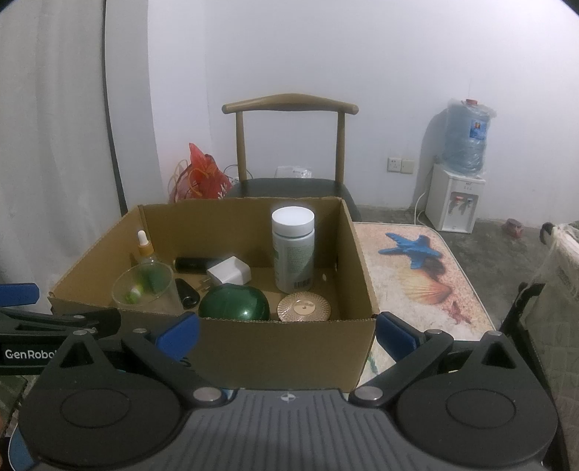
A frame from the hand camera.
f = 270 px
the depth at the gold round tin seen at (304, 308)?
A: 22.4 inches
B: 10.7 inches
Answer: B
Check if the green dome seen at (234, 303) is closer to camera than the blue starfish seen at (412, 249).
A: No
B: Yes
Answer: B
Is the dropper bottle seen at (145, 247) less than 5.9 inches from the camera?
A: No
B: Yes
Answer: A
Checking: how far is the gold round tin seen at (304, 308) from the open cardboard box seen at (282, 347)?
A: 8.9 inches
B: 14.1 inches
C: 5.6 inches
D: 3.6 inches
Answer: D
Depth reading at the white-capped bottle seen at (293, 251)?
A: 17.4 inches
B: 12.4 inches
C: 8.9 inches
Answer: B
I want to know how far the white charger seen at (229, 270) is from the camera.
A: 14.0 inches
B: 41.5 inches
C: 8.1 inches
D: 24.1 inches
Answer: A
